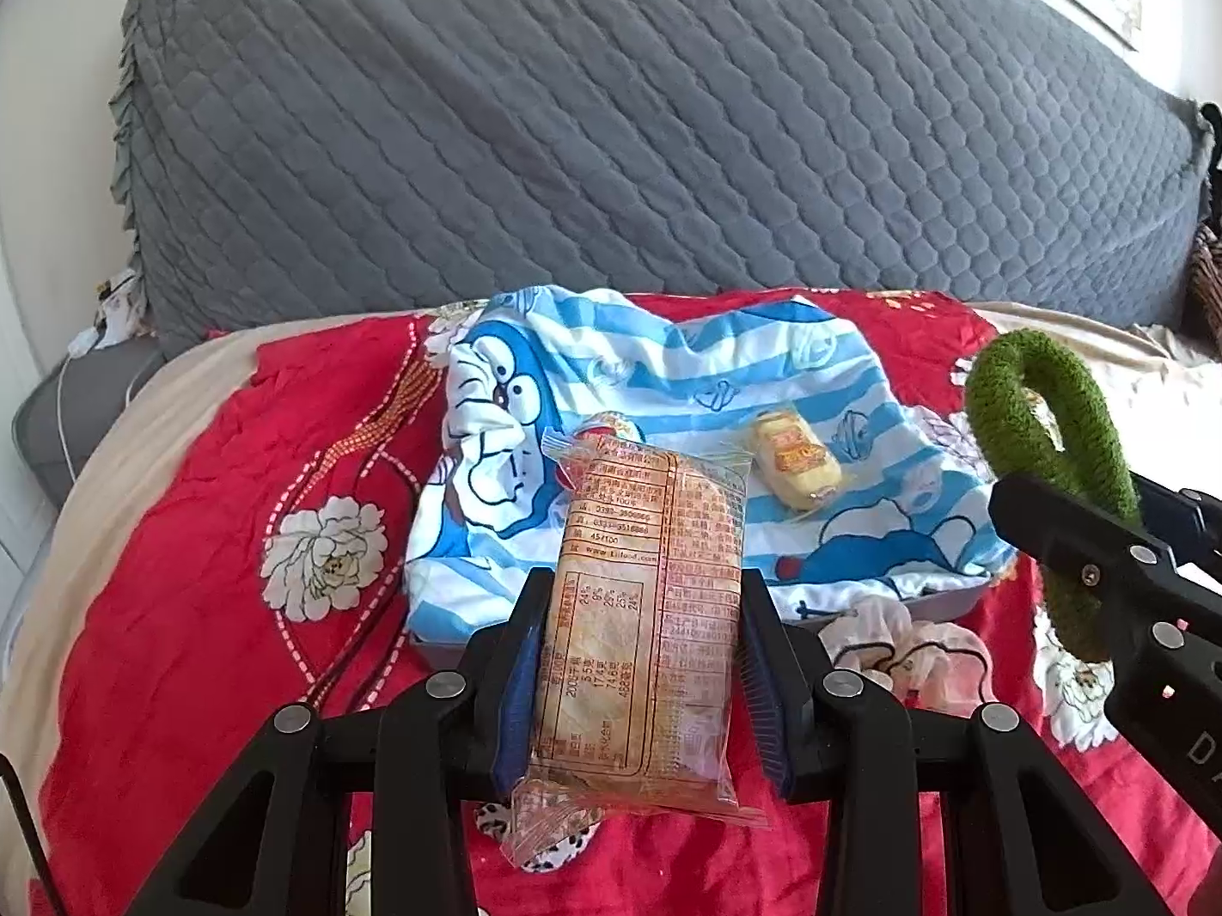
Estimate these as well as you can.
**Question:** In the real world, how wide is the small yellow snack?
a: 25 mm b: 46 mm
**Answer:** b

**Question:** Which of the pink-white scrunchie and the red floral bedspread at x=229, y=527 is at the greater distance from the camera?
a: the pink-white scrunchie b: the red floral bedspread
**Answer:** b

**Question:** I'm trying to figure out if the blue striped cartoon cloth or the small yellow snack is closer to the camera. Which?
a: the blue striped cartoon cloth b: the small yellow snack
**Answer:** b

